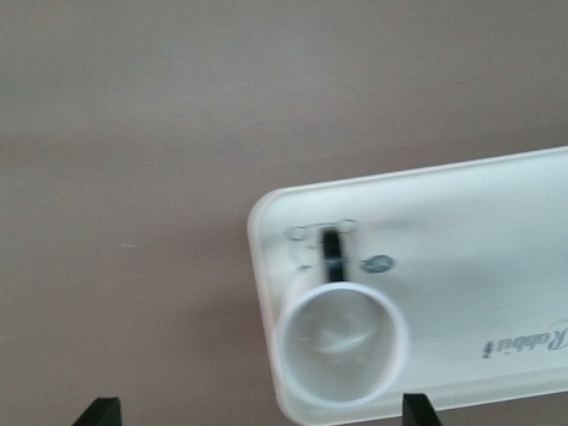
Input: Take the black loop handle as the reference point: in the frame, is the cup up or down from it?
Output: down
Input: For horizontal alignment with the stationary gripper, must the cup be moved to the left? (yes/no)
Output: yes
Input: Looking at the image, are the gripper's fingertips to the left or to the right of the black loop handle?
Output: left
